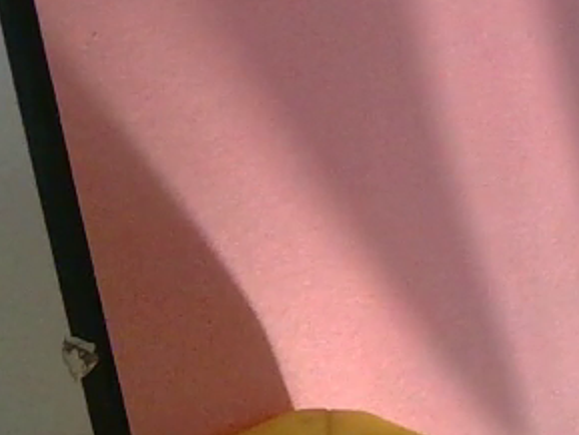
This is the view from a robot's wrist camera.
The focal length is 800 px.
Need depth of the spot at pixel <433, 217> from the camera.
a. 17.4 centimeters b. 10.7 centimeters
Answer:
b. 10.7 centimeters
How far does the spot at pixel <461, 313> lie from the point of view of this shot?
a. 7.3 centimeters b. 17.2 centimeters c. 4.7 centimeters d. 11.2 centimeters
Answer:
d. 11.2 centimeters
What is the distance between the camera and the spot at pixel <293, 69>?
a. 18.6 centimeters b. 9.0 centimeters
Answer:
b. 9.0 centimeters
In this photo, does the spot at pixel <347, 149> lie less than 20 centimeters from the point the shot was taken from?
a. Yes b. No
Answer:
a. Yes
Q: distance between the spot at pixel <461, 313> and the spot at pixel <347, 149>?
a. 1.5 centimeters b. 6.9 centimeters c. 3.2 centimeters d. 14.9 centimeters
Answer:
c. 3.2 centimeters
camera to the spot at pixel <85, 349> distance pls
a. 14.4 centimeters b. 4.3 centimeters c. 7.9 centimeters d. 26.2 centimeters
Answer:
c. 7.9 centimeters
